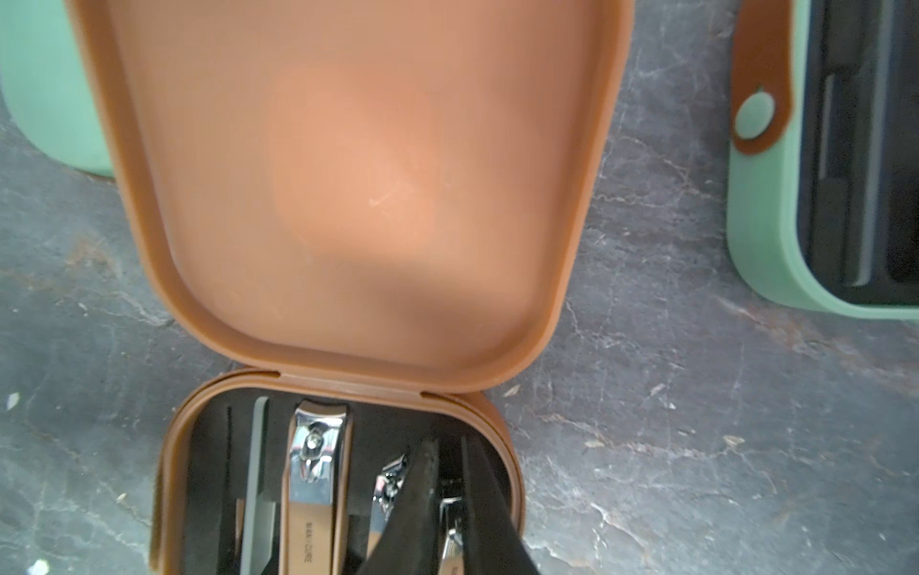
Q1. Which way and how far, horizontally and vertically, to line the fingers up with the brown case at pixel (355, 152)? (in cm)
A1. 2.4 to the left / 7.9 up

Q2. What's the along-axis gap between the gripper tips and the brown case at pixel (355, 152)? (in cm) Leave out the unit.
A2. 2.0

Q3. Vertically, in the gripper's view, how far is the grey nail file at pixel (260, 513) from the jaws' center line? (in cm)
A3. 1.7 down

